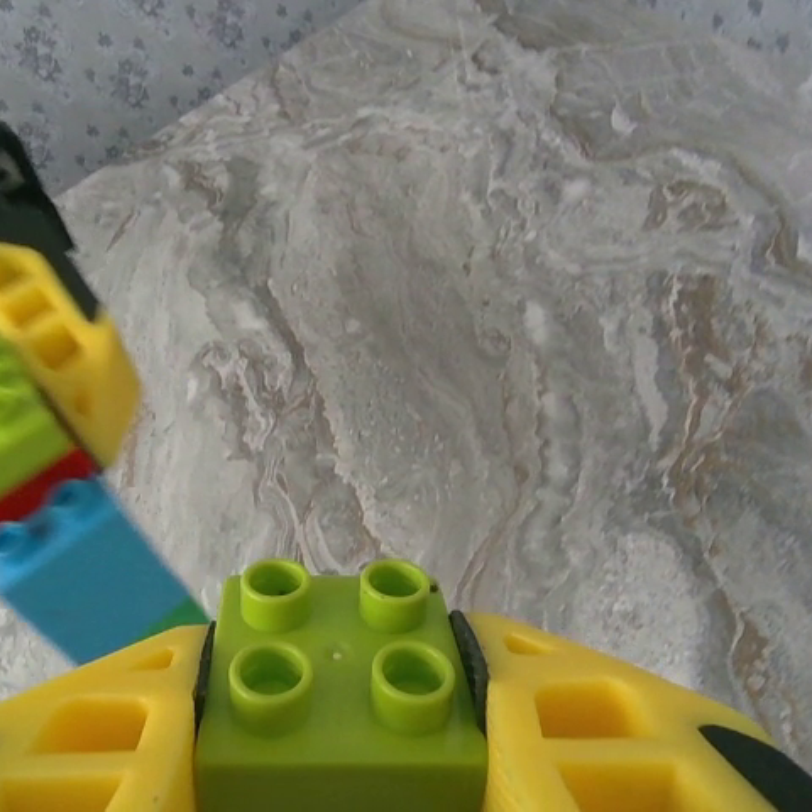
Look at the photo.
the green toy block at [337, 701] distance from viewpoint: 7.5 cm
